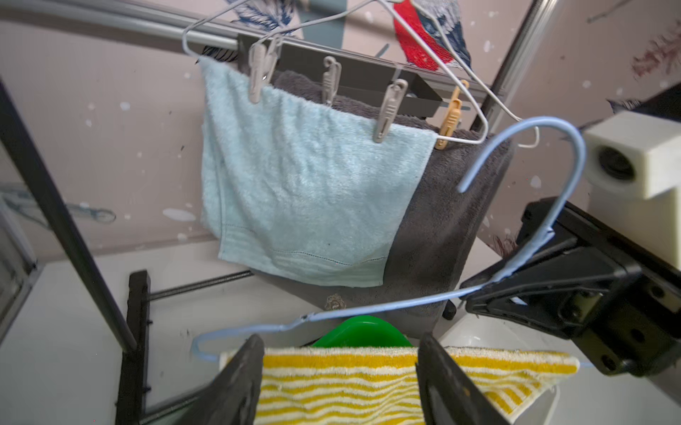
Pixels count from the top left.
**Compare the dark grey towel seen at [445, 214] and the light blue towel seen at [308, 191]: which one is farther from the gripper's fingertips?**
dark grey towel

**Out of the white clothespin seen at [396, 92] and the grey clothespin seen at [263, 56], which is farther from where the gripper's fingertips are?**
grey clothespin

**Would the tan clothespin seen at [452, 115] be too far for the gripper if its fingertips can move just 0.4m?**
no

